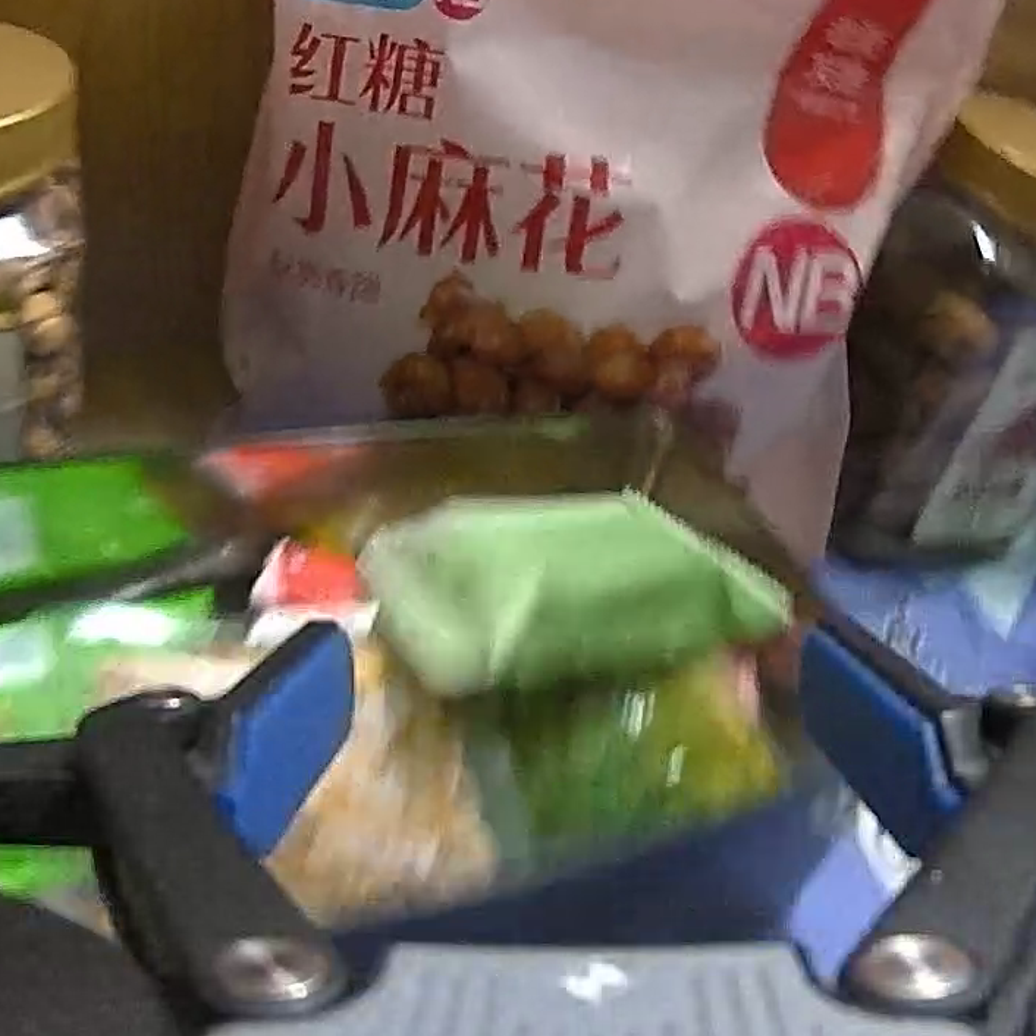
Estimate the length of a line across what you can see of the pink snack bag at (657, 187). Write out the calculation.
Actual size ~ 18.9 cm
Opposite edges: (259, 112), (883, 230)
Size in pixels = sqrt((883 - 259)**2 + (230 - 112)**2) = 635 px
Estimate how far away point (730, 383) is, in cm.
32.6
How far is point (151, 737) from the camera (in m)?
0.09
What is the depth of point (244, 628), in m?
0.23
